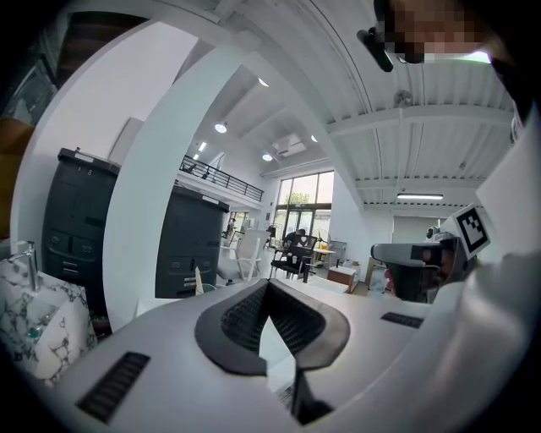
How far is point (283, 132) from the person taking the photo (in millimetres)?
4988

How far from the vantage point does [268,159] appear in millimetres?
6211

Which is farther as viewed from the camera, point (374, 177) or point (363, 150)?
point (374, 177)

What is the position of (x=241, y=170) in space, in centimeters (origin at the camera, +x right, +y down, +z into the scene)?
(-148.8, -252.1, 657.9)

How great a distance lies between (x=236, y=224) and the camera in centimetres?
723.7

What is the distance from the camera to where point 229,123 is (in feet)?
16.18

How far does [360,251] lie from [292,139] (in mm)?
5118

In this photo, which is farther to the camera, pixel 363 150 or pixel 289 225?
pixel 289 225

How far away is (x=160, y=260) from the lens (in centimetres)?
57.6

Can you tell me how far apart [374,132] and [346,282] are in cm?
237.2

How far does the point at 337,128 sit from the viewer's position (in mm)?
1450

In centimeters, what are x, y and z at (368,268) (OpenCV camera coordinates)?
(330.5, 170.6, 341.4)

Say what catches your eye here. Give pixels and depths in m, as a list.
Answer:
- toothbrush (199, 282): 0.393 m

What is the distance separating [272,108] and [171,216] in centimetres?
535.3

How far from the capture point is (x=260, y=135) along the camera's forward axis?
5.41 metres

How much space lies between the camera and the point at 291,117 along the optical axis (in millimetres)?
4139

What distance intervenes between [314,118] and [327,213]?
4.39 meters

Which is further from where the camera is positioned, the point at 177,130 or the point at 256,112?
the point at 256,112
